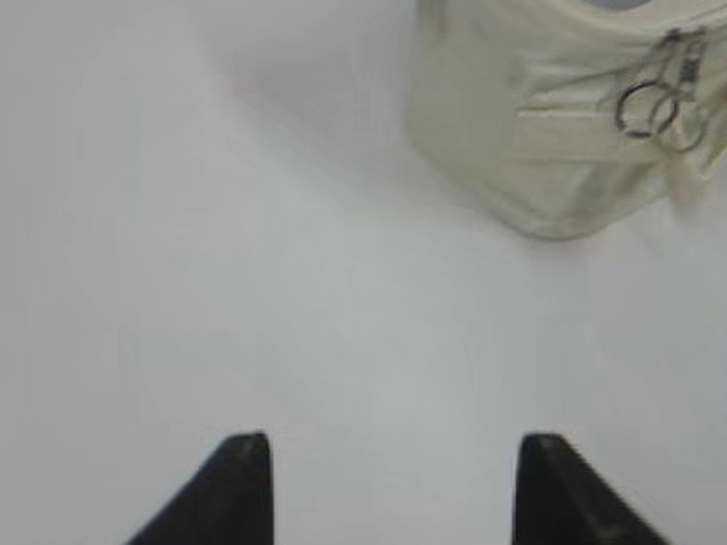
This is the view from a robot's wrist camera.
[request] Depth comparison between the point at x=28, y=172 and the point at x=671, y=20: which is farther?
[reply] The point at x=28, y=172.
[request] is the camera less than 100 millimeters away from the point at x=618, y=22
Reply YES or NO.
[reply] NO.
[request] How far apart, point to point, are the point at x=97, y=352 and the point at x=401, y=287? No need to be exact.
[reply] 132 millimeters.
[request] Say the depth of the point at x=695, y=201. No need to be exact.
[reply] 409 millimeters.
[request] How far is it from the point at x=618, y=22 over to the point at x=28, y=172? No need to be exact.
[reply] 274 millimeters.
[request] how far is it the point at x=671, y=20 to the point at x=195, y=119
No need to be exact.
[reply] 239 millimeters.
